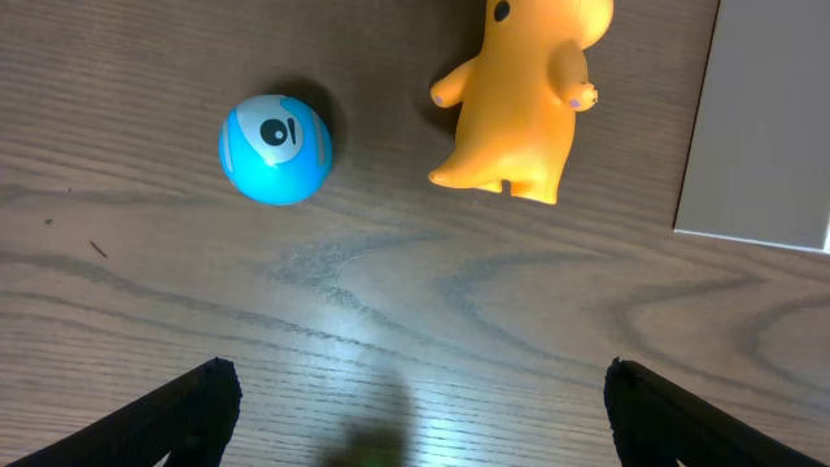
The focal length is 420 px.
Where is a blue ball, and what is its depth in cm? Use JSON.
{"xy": [275, 138], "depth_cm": 20.4}
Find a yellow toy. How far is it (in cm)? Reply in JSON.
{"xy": [523, 88], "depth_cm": 20.5}
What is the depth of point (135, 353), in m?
0.269
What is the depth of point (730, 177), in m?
0.270
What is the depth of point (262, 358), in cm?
27.4
